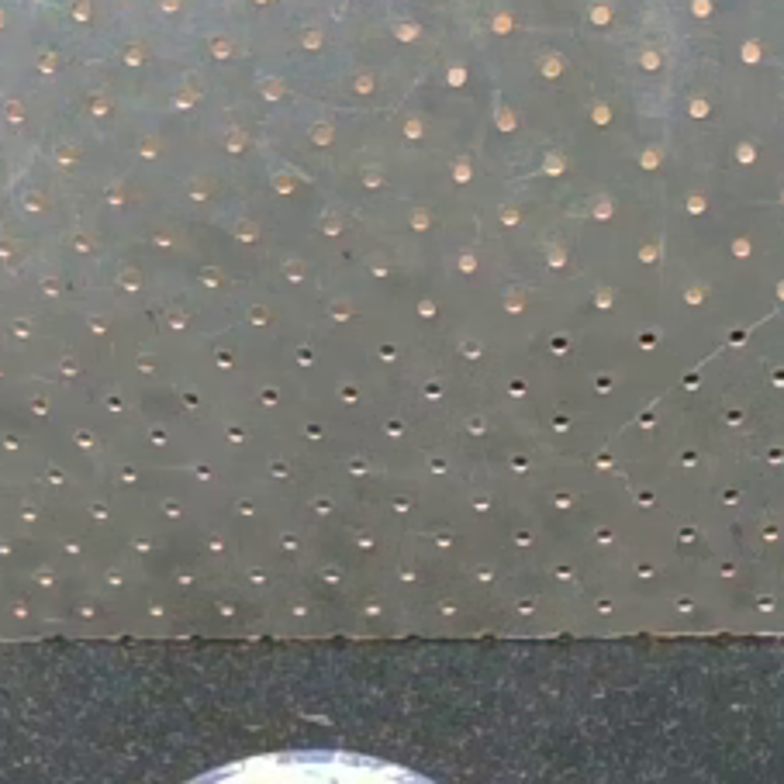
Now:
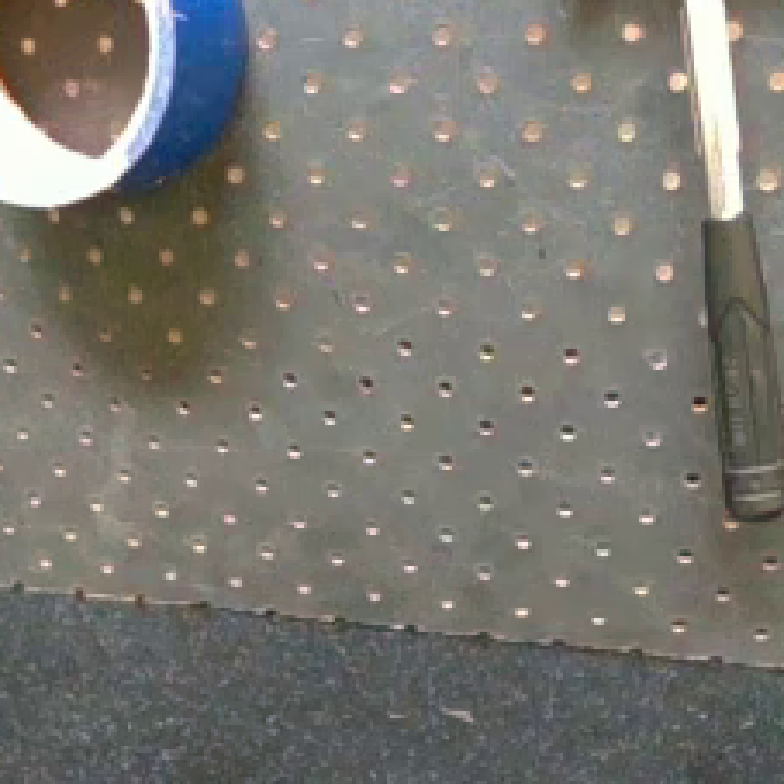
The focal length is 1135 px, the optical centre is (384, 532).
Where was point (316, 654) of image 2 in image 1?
[172, 675]
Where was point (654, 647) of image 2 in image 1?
[505, 630]
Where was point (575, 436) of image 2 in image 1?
[402, 432]
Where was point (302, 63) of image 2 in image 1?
[86, 85]
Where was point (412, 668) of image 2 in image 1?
[270, 678]
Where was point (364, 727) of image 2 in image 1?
[224, 742]
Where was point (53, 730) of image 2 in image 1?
out of view
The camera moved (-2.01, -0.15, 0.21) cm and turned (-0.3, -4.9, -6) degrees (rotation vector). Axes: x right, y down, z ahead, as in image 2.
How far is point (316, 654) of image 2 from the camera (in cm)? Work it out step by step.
In image 1: (172, 675)
Lens distortion: small
Corrected for the turn = (172, 675) rotated by (0.3, 4.9, 6) degrees = (258, 650)
Parallax in x = 258 - 316 = -58 px
Pixels from centre = 258 - 384 = -126 px
Depth = (focal length * move right - pixels from centre * move ahead) / parallax = (1135 * (-2.01) - (-126) * 0.21) / (-58) = (-2281.35 - (-26.46)) / (-58) = -2254.89 / (-58) = 38.9 cm
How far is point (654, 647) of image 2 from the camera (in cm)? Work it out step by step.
In image 1: (505, 630)
Lens distortion: small
Corrected for the turn = (505, 630) rotated by (0.3, 4.9, 6) degrees = (593, 643)
Parallax in x = 593 - 654 = -61 px
Pixels from centre = 593 - 384 = 209 px
Depth = (focal length * move right - pixels from centre * move ahead) / parallax = (1135 * (-2.01) - 209 * 0.21) / (-61) = (-2281.35 - 43.89) / (-61) = -2325.24 / (-61) = 38.1 cm
